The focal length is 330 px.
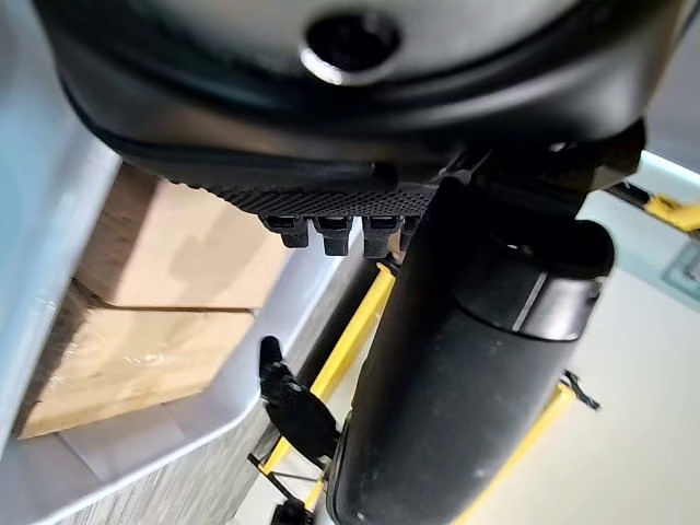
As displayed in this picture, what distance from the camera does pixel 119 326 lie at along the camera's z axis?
38.1cm

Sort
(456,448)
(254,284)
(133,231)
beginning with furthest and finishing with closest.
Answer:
(254,284)
(133,231)
(456,448)

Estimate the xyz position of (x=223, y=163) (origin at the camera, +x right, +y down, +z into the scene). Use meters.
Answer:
(-0.030, -0.025, 0.070)

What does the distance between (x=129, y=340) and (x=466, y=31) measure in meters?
0.476

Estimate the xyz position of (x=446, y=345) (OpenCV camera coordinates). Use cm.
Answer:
(1.8, 1.4, 7.4)

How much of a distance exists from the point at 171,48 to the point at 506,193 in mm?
64

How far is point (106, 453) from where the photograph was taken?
420mm

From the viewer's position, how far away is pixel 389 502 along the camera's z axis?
0.098 meters

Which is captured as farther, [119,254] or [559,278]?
[119,254]

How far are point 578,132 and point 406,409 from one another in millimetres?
70

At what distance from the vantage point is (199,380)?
1.869 ft

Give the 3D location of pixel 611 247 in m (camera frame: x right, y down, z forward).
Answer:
(0.048, -0.006, 0.065)

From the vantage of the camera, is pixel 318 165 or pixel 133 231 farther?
pixel 133 231

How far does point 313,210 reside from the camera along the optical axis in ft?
0.336

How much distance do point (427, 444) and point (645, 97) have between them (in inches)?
3.30

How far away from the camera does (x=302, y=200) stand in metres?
0.094

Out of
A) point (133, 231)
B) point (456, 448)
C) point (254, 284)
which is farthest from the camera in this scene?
point (254, 284)

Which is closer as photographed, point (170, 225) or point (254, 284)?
point (170, 225)

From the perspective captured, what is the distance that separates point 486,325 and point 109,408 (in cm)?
54.6

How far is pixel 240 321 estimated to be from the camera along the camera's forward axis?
55.9 cm

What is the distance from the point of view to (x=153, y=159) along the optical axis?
0.071m

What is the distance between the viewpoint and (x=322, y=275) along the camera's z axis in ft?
1.886

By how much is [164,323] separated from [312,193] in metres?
0.426
